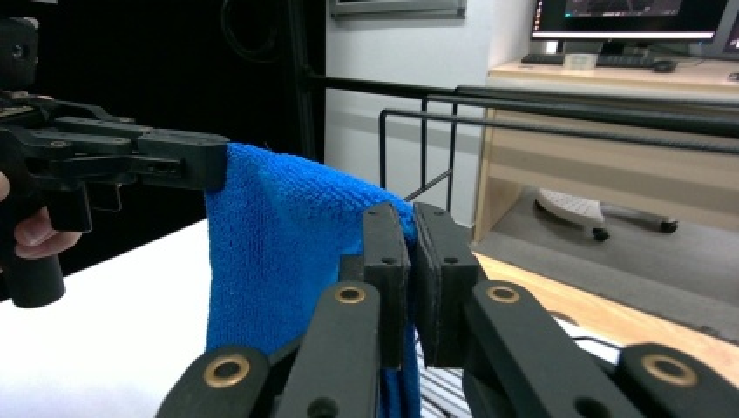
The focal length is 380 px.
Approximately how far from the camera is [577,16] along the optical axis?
4.947 feet

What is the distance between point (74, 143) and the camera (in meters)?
0.169

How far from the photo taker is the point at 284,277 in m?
0.169

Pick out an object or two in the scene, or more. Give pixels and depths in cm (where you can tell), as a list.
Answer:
- wire rack [436,147]
- blue cloth [281,244]: 17.0 cm

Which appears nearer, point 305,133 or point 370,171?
point 305,133

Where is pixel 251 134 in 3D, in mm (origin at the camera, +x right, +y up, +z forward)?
(-504, 325, 1638)

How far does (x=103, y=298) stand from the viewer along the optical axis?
47.9 centimetres

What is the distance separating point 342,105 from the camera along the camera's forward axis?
1870 mm

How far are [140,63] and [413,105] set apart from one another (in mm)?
1008

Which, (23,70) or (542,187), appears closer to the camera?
(23,70)

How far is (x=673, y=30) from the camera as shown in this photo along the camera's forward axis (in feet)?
4.407

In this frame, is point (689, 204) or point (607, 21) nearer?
point (689, 204)

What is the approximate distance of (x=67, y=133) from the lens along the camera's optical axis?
0.579 ft

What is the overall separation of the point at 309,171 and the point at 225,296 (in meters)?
0.080

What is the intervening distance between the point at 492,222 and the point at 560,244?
0.305 m

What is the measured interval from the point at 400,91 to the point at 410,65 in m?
0.333

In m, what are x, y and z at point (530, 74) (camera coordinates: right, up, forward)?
(0.555, 0.464, 1.283)

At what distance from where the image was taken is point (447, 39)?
1409 mm
